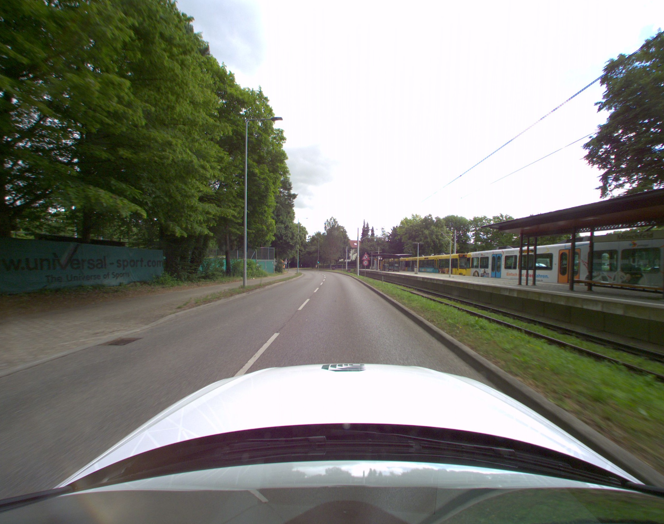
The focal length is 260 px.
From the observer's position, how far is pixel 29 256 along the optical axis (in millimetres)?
9383

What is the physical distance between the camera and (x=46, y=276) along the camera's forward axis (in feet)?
32.5

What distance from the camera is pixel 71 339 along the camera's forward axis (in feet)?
17.9

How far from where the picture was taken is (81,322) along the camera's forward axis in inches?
269

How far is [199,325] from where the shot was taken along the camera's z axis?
6906 millimetres

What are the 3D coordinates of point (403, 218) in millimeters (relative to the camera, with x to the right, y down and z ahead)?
(21141, -12716, 76956)

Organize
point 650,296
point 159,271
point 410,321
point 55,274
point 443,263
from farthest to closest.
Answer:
point 443,263
point 159,271
point 55,274
point 650,296
point 410,321

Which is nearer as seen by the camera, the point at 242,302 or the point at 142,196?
the point at 142,196

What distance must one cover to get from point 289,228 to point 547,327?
37647 mm

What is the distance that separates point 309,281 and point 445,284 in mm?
11812

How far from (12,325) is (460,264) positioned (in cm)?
3374

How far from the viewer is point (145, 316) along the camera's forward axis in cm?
761

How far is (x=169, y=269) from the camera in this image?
2079 centimetres

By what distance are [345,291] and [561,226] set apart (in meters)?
10.9

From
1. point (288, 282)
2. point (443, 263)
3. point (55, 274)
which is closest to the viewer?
point (55, 274)

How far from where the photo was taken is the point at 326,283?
2240 centimetres

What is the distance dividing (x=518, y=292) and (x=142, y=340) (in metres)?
13.5

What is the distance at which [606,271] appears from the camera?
1311 centimetres

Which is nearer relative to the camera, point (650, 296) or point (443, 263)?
point (650, 296)

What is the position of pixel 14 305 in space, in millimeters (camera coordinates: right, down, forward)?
(-9227, 1268, 7883)

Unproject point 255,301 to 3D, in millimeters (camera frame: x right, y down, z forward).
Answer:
(-3225, 1679, 11215)

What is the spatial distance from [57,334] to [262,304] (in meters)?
5.66

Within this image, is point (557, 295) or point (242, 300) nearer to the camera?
point (557, 295)
